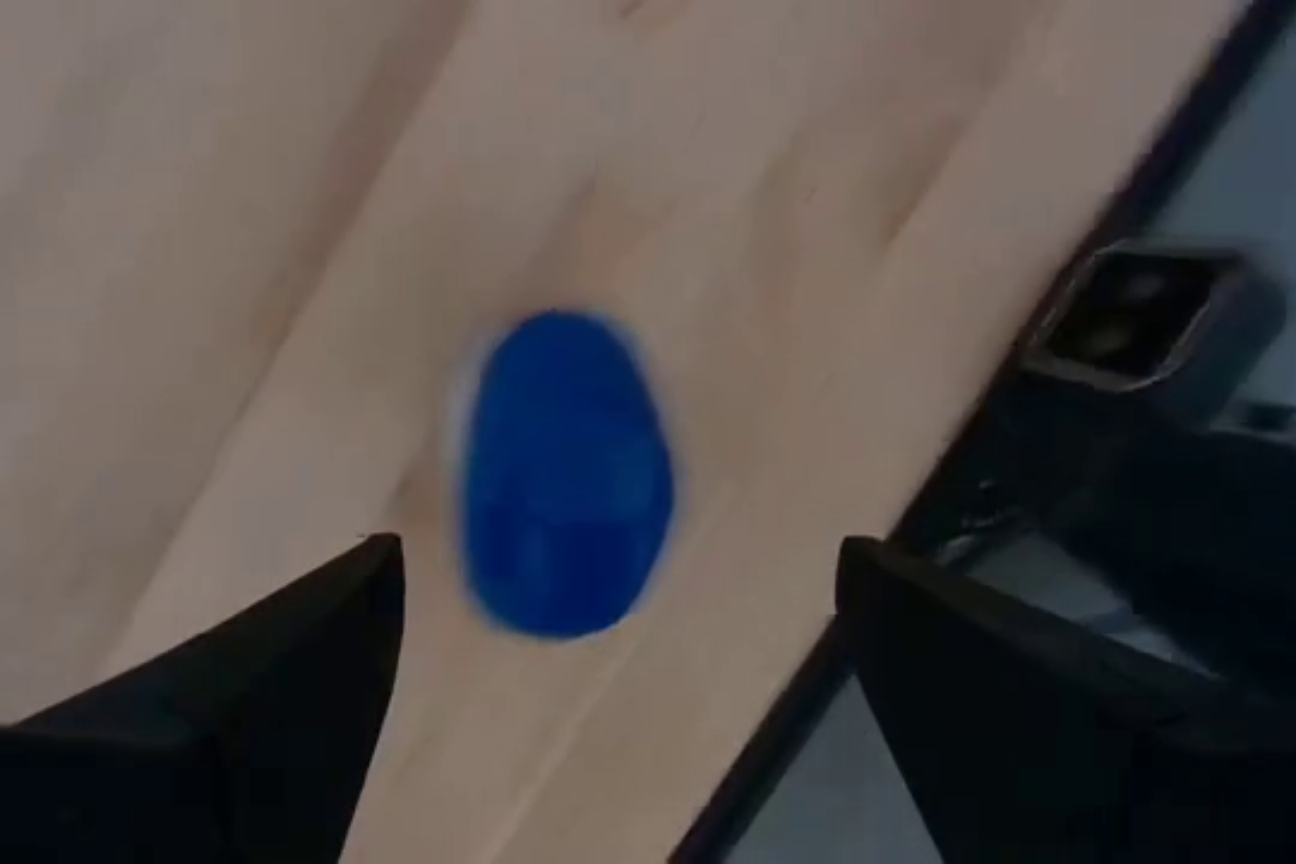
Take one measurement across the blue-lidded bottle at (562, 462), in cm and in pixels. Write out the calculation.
Physical size ≈ 6.5 cm
Edge pixels: (555, 308), (571, 639)
Size in pixels = √((571 − 555)² + (639 − 308)²) = 331 px
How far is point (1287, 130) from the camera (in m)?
0.25
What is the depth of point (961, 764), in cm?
8.0
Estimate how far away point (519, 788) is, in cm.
26.0
